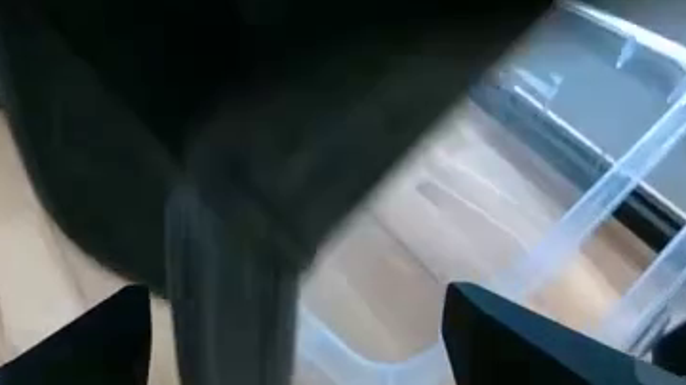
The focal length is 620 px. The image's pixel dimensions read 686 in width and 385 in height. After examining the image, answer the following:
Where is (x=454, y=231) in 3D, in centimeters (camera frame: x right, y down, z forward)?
(7.8, 2.8, 46.0)

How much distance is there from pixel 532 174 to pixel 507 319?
416mm

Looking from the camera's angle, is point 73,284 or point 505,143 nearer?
point 73,284

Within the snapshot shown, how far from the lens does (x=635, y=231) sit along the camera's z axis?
0.453 meters

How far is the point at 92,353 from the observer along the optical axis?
2.91 inches

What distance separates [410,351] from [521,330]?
1.067ft

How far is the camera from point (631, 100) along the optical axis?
1.700 feet

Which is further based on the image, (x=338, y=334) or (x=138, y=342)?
(x=338, y=334)

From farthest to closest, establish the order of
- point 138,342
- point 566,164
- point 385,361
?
point 566,164, point 385,361, point 138,342

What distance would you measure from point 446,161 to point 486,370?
416 mm

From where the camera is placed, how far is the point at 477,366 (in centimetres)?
9.7

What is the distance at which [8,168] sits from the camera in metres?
0.509

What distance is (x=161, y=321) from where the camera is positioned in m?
0.420

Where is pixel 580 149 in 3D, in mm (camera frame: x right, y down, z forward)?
(176, -32, 496)

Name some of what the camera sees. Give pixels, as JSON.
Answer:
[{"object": "cap", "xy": [227, 351]}]

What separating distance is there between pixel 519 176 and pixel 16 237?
39.5 centimetres

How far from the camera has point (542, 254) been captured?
0.444 meters

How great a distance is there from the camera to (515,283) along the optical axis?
0.430 metres
